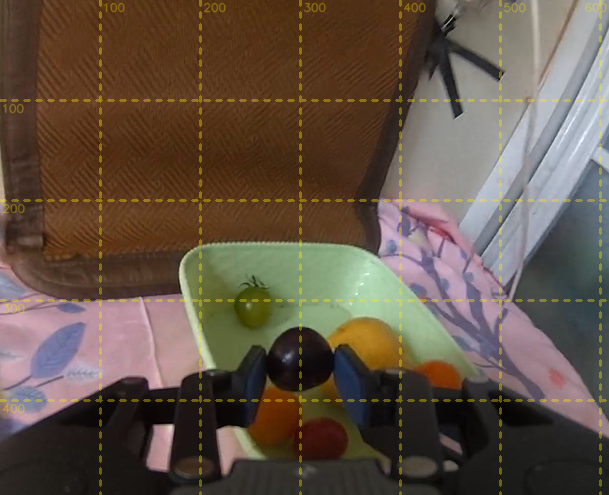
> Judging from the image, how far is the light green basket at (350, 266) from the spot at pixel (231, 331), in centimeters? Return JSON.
{"result_cm": 11.6}
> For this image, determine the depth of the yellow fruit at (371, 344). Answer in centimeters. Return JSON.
{"result_cm": 21.3}
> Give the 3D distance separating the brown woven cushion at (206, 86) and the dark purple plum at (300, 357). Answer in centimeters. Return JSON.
{"result_cm": 23.0}
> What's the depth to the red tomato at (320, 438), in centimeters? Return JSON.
{"result_cm": 17.7}
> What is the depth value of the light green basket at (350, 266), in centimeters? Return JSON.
{"result_cm": 31.8}
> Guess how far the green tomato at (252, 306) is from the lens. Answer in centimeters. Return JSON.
{"result_cm": 26.0}
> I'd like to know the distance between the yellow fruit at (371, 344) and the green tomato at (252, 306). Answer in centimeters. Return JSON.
{"result_cm": 9.0}
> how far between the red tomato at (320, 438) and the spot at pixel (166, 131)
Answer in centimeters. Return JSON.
{"result_cm": 25.0}
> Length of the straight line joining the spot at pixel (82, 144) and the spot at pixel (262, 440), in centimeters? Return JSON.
{"result_cm": 25.3}
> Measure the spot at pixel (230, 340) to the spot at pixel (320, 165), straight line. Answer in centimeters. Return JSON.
{"result_cm": 20.0}
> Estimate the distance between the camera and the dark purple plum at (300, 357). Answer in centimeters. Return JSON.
{"result_cm": 14.1}
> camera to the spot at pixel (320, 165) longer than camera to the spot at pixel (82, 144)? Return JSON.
{"result": true}
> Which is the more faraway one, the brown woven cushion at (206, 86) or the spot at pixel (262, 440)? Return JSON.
{"result": "brown woven cushion at (206, 86)"}
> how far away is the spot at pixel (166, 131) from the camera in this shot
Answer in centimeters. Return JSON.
{"result_cm": 28.3}
